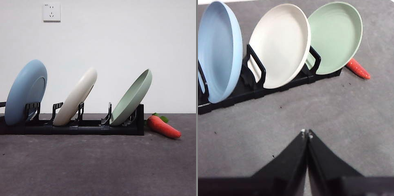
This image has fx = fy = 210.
1. Looking at this photo, would you say the carrot @ column 359, row 69 is nearer to the camera than the surface at column 325, row 111?
No.
2. the depth at the green plate @ column 334, row 37? In inches, please. Use a full sentence.
The green plate @ column 334, row 37 appears at a camera distance of 22 inches.
3. Compute the norm of the vector from the cream plate @ column 279, row 44 to the blue plate @ column 219, row 52. In inches, please. Use a full sentence.
A straight line from the cream plate @ column 279, row 44 to the blue plate @ column 219, row 52 would be 6 inches long.
4. Depth of the cream plate @ column 279, row 44 from the viewer? In inches, please. Use a full sentence.
The estimated depth of the cream plate @ column 279, row 44 from the camera is 21 inches.
